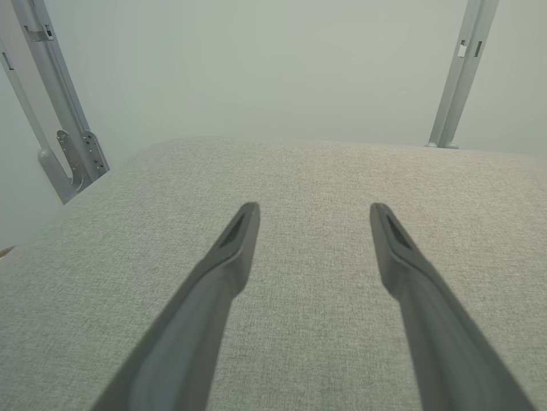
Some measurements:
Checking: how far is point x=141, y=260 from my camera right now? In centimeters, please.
23.7
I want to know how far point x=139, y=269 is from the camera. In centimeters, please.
22.9
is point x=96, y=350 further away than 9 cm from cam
yes
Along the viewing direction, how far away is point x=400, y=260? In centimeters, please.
7.9
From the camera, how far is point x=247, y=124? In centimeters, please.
73.6
